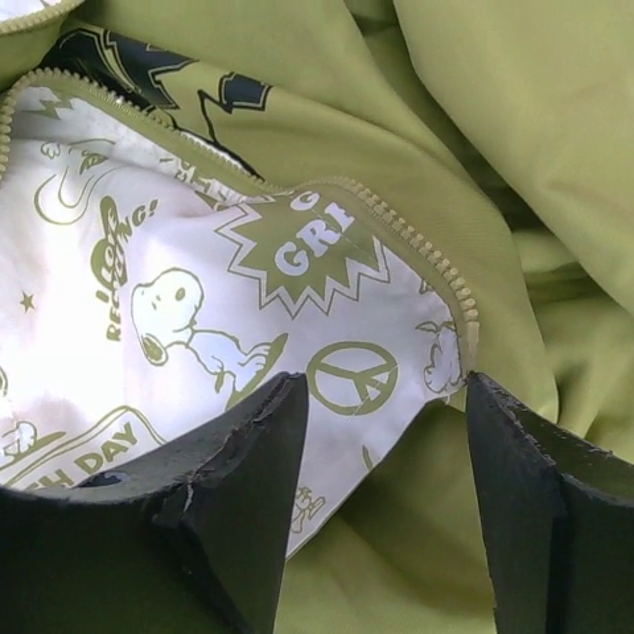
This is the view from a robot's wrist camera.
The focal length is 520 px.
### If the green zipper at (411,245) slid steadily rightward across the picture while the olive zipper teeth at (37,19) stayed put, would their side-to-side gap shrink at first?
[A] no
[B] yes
A

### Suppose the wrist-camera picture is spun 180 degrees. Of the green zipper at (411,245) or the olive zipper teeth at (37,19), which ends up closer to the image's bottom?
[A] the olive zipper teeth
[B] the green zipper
A

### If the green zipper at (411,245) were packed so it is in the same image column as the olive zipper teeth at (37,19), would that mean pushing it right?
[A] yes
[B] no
B

